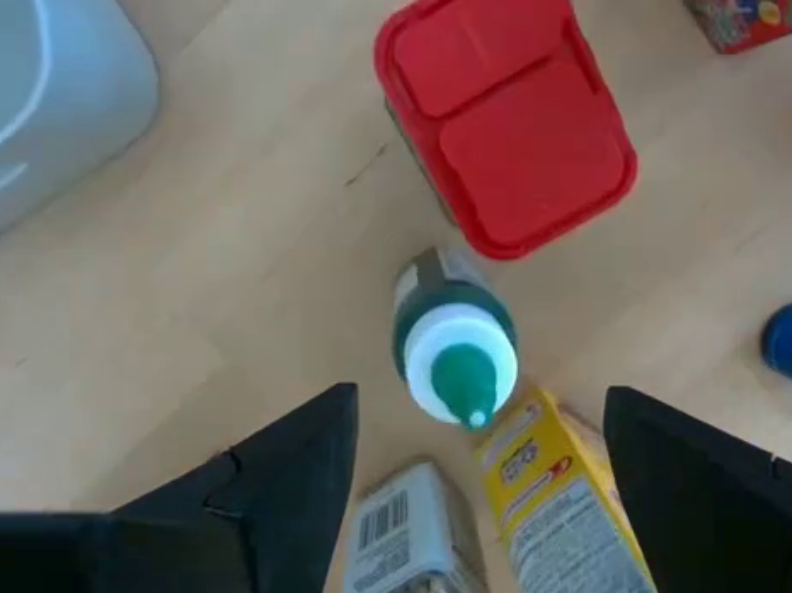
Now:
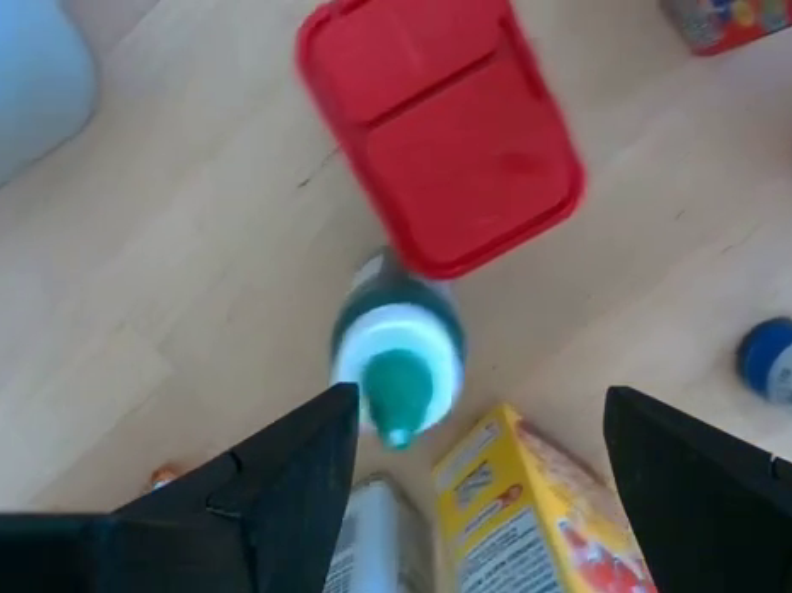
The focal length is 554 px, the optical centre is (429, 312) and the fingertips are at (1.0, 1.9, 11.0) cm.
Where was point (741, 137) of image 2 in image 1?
[764, 129]
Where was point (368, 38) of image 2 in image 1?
[443, 40]
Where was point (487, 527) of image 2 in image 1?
[541, 496]
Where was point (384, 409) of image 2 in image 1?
[460, 395]
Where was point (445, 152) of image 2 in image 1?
[510, 143]
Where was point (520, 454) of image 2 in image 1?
[565, 430]
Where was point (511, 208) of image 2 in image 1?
[571, 194]
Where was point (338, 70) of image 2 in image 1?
[413, 69]
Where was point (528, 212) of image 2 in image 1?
[584, 196]
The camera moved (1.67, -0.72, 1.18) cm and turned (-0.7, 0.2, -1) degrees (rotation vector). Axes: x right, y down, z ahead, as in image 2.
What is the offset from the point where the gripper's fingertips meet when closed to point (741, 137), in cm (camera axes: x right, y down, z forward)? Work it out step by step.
Same point in image 1: (764, 129)
Lens distortion: small
Without the rotation = (764, 129) rotated by (0.7, -0.2, 1) degrees = (766, 128)
Shift in x = 766 − 741 = 25 px
Pixels from centre = 766 − 429 = 337 px
Depth = (focal length × move right − pixels from centre × move ahead) / shift = (554 × 1.67 − 337 × 1.18) / 25 = (925.18 − 397.66) / 25 = 527.52 / 25 = 21.1 cm
Right of the camera ≈ 12.1 cm
Down from the camera ≈ -6.8 cm
From the fingertips = (right, down, depth) − fingertips = (12.1, -6.8, 21.1) − (1.0, 1.9, 11.0) = (11.1, -8.7, 10.1) cm
Between the fingers? no
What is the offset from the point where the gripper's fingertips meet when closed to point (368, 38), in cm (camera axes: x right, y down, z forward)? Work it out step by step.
Same point in image 1: (443, 40)
Lens distortion: small
Without the rotation = (443, 40) rotated by (0.7, -0.2, 1) degrees = (446, 32)
Shift in x = 446 − 368 = 78 px
Pixels from centre = 446 − 429 = 17 px
Depth = (focal length × move right − pixels from centre × move ahead) / shift = (554 × 1.67 − 17 × 1.18) / 78 = (925.18 − 20.06) / 78 = 905.12 / 78 = 11.6 cm
Right of the camera = (x − centre x) × depth / focal length = (368 − 429) × 11.6 / 554 = -1.3 cm
Down from the camera = (y − centre y) × depth / focal length = (38 − 312) × 11.6 / 554 = -5.7 cm
From the fingertips = (right, down, depth) − fingertips = (-1.3, -5.7, 11.6) − (1.0, 1.9, 11.0) = (-2.3, -7.6, 0.6) cm
Between the fingers? no
